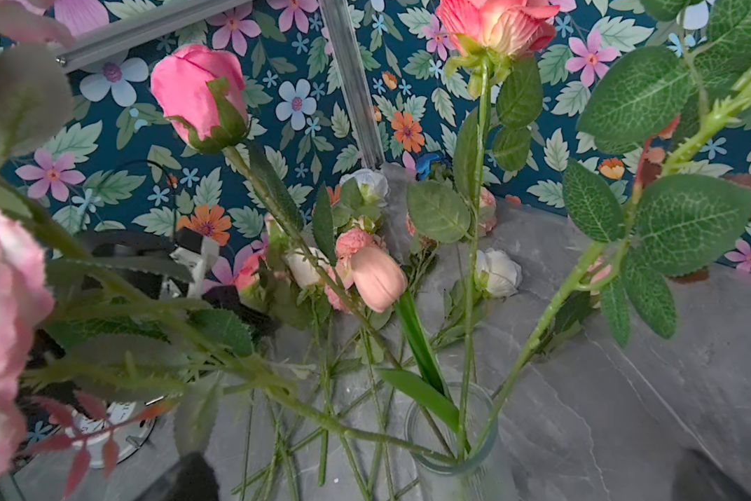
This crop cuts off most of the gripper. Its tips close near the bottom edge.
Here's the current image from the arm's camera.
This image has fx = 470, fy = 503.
The up/down offset of the stem at column 485, row 69 from the tool axis, in the tool frame, is 0.03 m up.
Moving straight along its axis, the tool tip reaches the level of the stem at column 485, row 69 after 0.24 m.
Measured sideways from the fingers, the position of the stem at column 485, row 69 is 0.03 m to the right.
